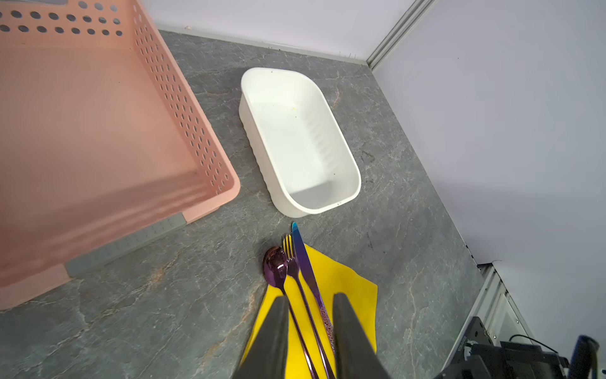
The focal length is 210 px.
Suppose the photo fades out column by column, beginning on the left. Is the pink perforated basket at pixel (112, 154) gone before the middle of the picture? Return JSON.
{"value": "yes"}
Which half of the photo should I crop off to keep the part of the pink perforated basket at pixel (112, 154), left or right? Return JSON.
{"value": "right"}
